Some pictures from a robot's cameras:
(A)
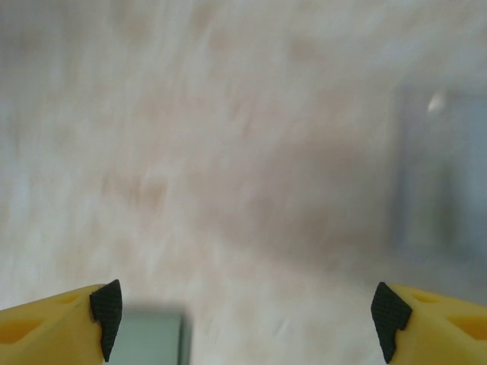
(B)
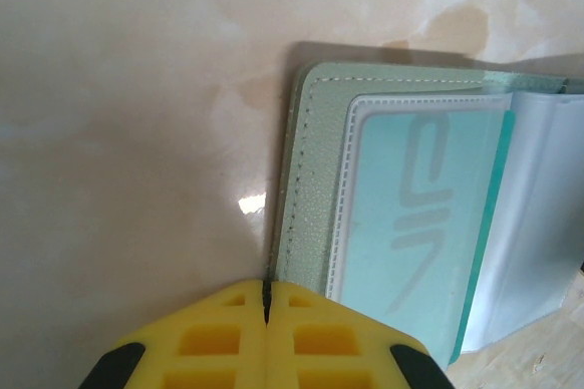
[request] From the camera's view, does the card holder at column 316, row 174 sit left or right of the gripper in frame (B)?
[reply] right
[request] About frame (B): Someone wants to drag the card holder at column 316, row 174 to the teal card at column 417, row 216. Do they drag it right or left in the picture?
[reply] right
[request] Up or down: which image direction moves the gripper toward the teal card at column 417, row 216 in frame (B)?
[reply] up
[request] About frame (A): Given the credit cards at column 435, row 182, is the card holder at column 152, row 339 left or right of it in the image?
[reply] left
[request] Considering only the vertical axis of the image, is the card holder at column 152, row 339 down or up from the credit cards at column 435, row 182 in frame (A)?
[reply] down
